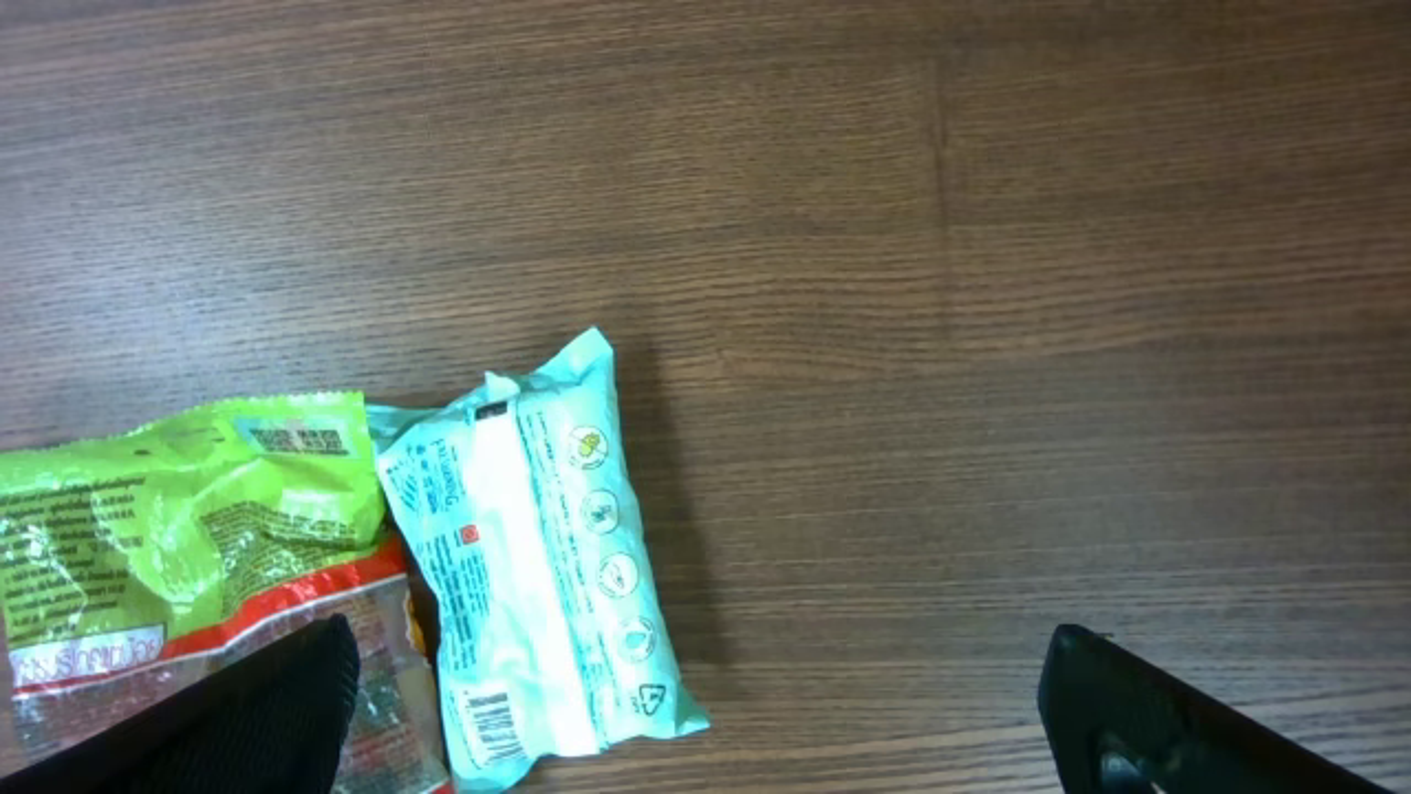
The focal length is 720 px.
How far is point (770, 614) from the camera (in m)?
0.23
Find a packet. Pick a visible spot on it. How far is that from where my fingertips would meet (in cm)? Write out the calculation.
Where the fingertips would meet: pixel (697, 657), depth: about 9.5 cm
Packet: pixel (501, 470), depth: about 20.7 cm
Forward = object depth - fingertip depth = 20.7 - 9.5 = 11.2 cm
Right of the fingertips: about -5.7 cm
Down from the fingertips: about -1.3 cm
Straight-line distance = sqrt(forward^2 + right^2 + down^2) = sqrt(11.2^2 + (-5.7)^2 + (-1.3)^2) = 12.6 cm
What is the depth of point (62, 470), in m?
0.22
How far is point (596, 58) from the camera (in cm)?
23.8
